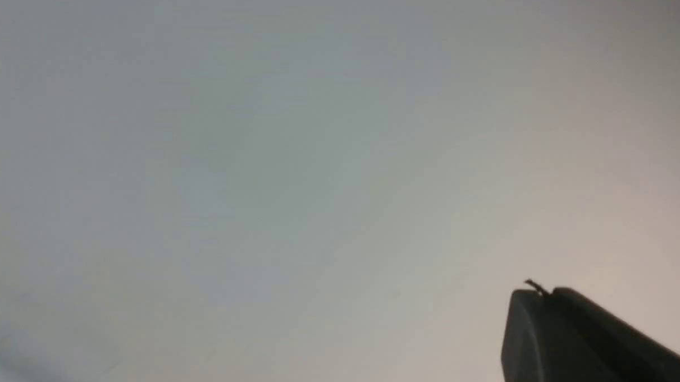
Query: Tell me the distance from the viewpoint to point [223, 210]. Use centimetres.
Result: 73.0 cm.
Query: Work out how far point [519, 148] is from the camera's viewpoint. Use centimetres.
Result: 73.1 cm.
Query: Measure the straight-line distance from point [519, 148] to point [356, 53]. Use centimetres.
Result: 27.0 cm.
